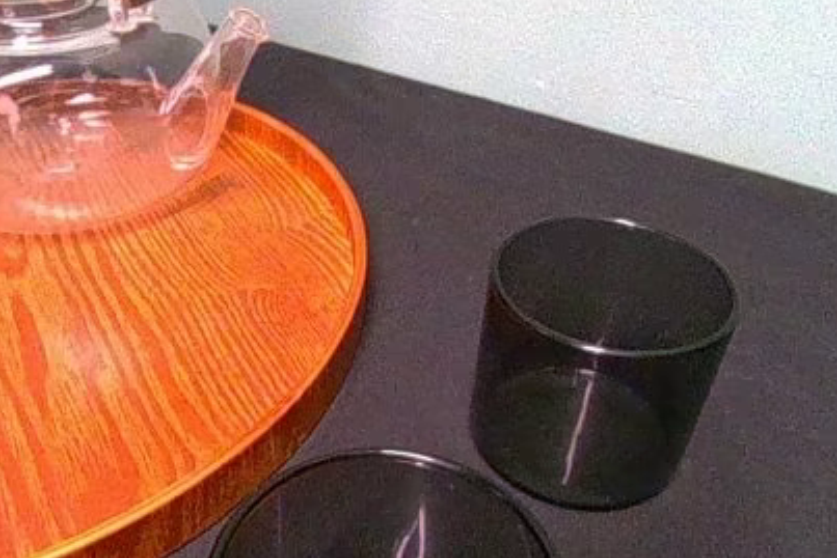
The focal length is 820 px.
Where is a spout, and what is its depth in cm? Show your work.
Position in the image: (198, 104)
Edges: (171, 160), (246, 10)
Size in pixels = sqrt((246 - 171)^2 + (160 - 10)^2) = 168 px
Actual size ≈ 6.5 cm
Distance from the camera = focal length * actual size / size in pixels = 820 * 6.5 / 168 = 31.7 cm
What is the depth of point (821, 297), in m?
0.313
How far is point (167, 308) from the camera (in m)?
0.297
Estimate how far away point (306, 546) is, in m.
0.185
